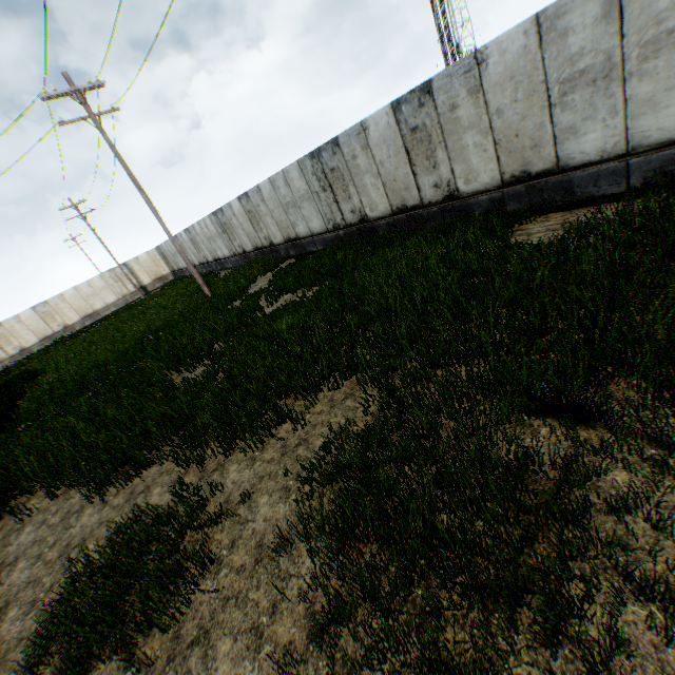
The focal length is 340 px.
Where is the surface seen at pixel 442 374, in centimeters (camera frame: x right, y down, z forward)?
(143, 51, 460)

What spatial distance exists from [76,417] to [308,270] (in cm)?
804

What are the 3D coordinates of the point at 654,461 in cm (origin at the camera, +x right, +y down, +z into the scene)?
(240, 94, 256)

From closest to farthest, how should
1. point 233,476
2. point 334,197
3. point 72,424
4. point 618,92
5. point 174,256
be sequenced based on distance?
point 233,476 → point 618,92 → point 72,424 → point 334,197 → point 174,256

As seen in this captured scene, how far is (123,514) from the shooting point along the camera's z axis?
16.8ft

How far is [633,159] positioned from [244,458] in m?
8.94

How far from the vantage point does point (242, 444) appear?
5.37 m

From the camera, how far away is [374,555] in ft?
9.78

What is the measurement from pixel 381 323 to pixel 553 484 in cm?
400

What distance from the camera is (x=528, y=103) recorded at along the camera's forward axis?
7145 millimetres

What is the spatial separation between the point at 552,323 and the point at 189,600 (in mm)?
5245

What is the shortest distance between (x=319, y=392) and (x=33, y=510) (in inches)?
225

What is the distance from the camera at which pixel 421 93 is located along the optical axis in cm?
849

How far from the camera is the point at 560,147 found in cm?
720

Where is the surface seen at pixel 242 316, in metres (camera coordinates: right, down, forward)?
(-3.01, -0.65, 10.64)

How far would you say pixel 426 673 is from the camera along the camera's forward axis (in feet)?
7.14

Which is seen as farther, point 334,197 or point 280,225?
point 280,225

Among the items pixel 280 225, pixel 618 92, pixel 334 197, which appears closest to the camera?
pixel 618 92

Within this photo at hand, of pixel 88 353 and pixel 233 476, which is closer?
pixel 233 476

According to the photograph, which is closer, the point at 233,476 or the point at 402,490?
the point at 402,490

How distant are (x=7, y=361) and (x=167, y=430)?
3459cm

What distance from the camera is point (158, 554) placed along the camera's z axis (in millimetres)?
3877

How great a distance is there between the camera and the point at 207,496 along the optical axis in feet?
15.3
